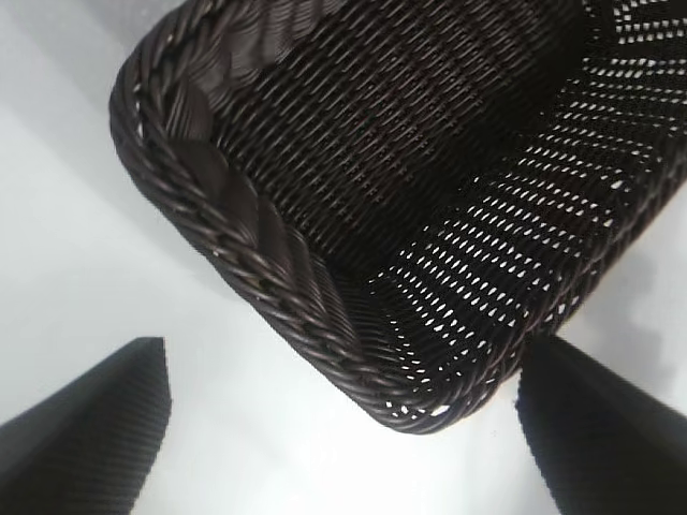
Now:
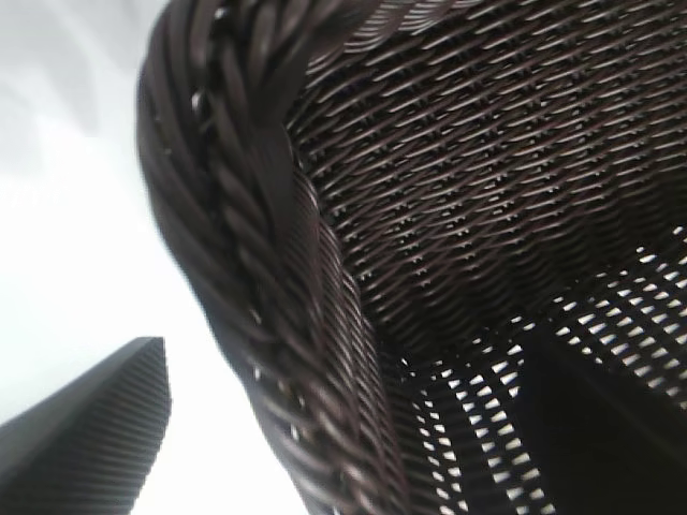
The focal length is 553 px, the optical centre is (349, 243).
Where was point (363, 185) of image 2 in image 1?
[281, 166]
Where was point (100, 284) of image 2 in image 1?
[135, 293]
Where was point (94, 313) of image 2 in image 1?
[138, 314]
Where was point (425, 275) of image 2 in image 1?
[346, 213]
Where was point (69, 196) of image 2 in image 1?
[96, 240]
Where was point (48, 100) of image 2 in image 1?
[64, 182]
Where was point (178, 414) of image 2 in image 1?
[218, 370]
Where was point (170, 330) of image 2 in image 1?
[192, 312]
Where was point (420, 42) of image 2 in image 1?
[285, 66]
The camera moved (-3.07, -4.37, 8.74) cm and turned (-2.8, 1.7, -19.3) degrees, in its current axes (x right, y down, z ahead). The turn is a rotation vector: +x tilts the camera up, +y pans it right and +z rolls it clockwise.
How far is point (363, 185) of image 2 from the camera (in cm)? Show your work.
Same point in image 1: (281, 166)
Lens distortion: small
Without the rotation = (281, 166) rotated by (2.8, -1.7, 19.3) degrees = (298, 117)
Parallax in y = 117 - 185 = -68 px
Pixels from centre = 117 - 243 = -126 px
Depth = (focal length × move down - pixels from centre × move ahead) / parallax = (553 × (-4.37) - (-126) × 8.74) / (-68) = (-2416.61 - (-1101.24)) / (-68) = -1315.37 / (-68) = 19.3 cm
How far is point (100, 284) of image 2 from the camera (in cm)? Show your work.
Same point in image 1: (135, 293)
Lens distortion: small
Without the rotation = (135, 293) rotated by (2.8, -1.7, 19.3) degrees = (116, 190)
Parallax in y = 190 - 284 = -94 px
Pixels from centre = 190 - 243 = -53 px
Depth = (focal length × move down - pixels from centre × move ahead) / parallax = (553 × (-4.37) - (-53) × 8.74) / (-94) = (-2416.61 - (-463.22)) / (-94) = -1953.39 / (-94) = 20.8 cm
